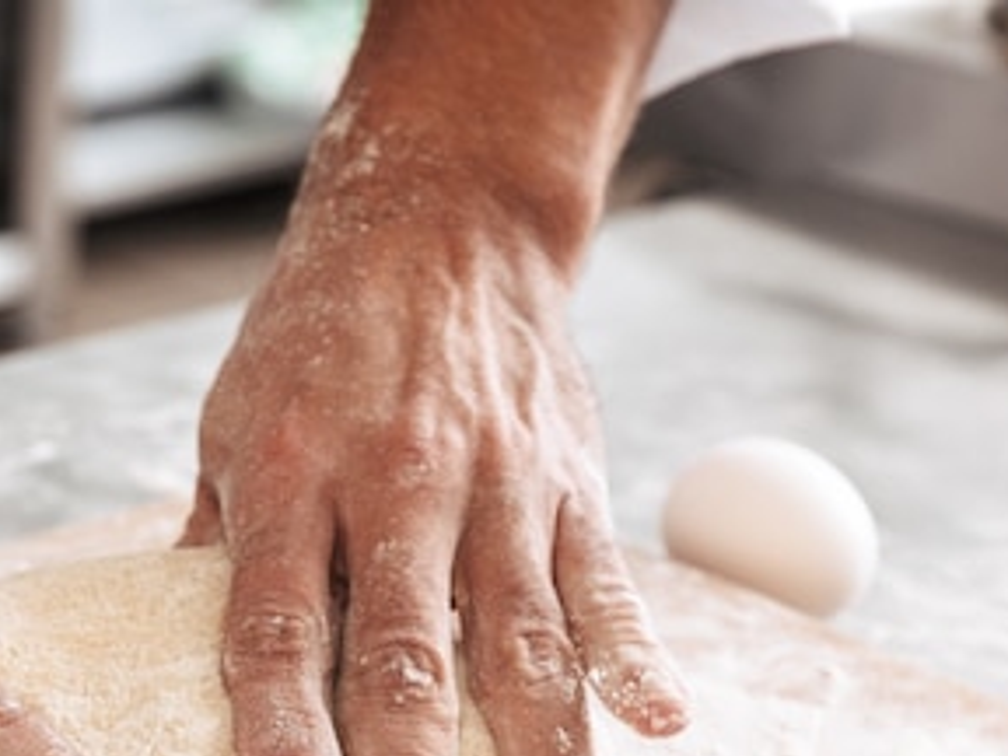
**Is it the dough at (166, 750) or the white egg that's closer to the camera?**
the dough

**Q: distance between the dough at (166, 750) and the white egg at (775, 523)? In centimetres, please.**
21.5 cm

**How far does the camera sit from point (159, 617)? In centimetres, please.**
86.0 cm

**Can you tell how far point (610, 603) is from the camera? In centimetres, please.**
85.8 cm

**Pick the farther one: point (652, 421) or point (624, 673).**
point (652, 421)

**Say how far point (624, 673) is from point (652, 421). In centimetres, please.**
26.4 cm

